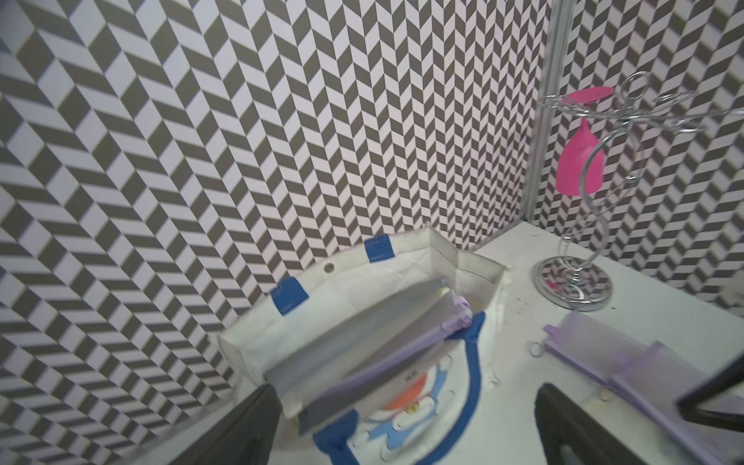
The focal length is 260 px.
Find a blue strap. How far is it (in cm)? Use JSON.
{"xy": [288, 294], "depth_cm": 35.8}
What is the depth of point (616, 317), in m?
0.48
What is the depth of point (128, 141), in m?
0.29
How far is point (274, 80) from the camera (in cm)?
34.8
